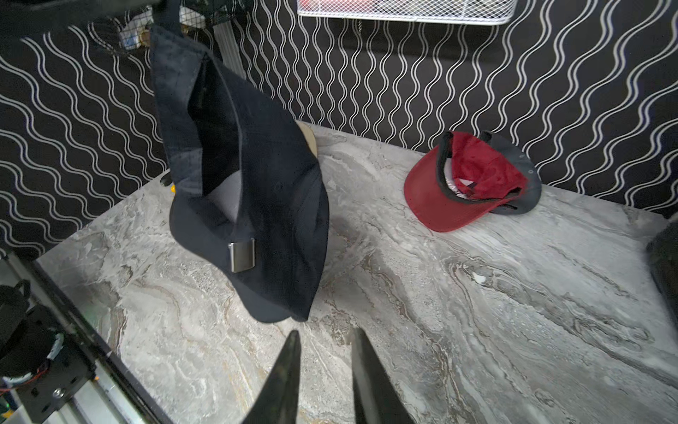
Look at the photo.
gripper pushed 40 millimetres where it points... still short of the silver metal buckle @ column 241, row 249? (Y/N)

Y

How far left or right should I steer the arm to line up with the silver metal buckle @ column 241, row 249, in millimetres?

Looks like 69 millimetres left.

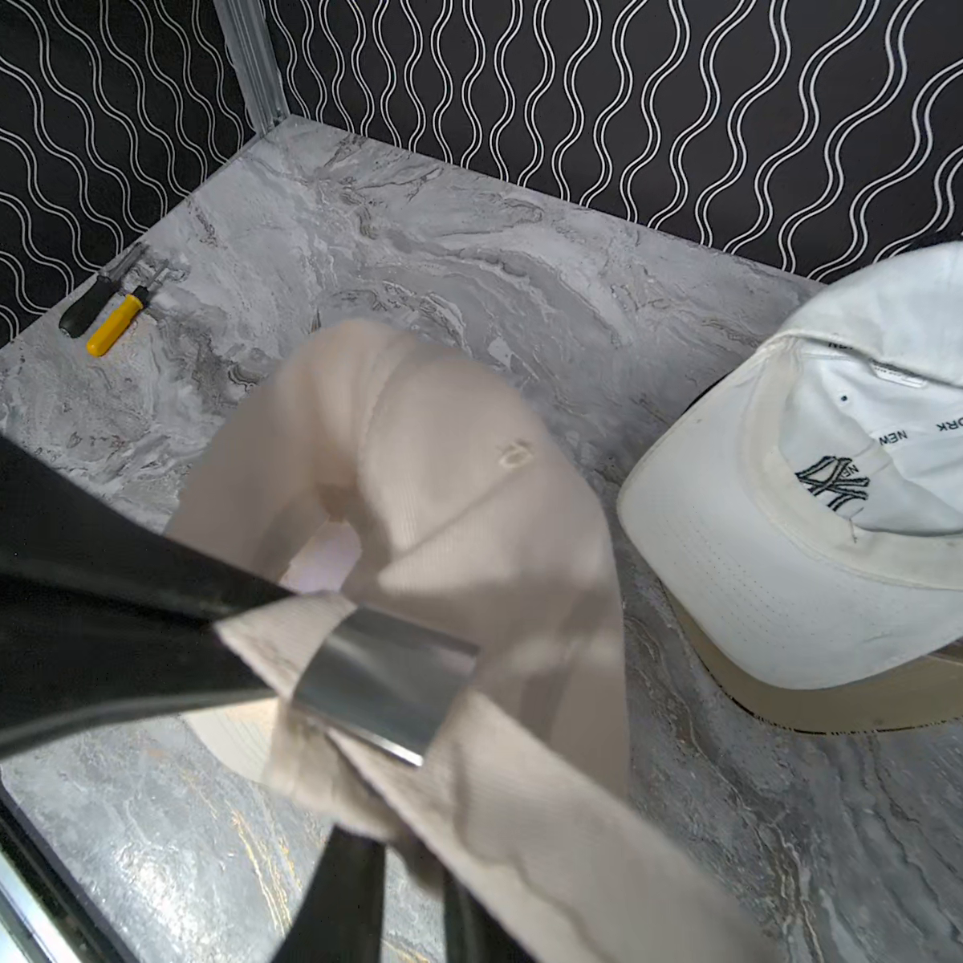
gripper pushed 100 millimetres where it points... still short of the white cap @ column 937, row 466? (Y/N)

Y

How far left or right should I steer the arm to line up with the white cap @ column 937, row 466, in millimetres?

Looks like 291 millimetres right.

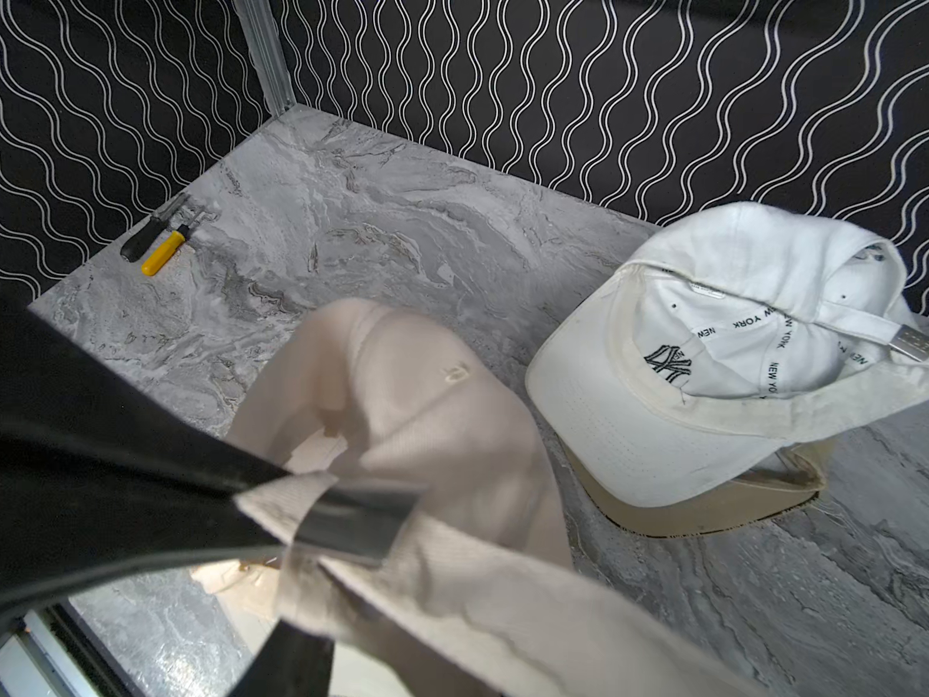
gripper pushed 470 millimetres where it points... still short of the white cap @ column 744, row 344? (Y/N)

N

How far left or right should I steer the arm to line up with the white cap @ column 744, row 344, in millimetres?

Looks like 268 millimetres right.

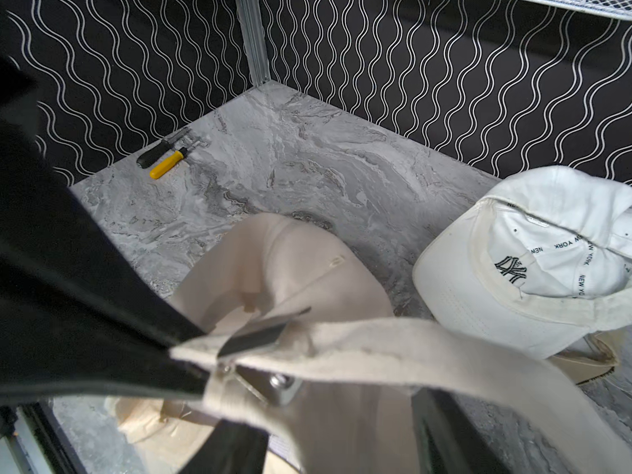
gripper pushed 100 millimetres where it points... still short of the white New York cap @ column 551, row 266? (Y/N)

Y

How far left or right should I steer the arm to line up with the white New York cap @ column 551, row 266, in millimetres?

Looks like 251 millimetres right.

